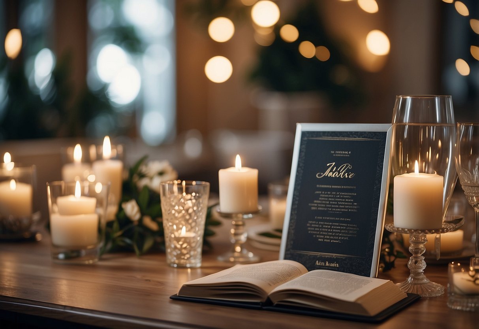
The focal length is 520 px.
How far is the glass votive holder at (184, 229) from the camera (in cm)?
117.9
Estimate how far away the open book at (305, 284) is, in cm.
89.9
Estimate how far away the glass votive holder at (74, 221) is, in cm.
123.5
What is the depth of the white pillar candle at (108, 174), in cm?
154.9
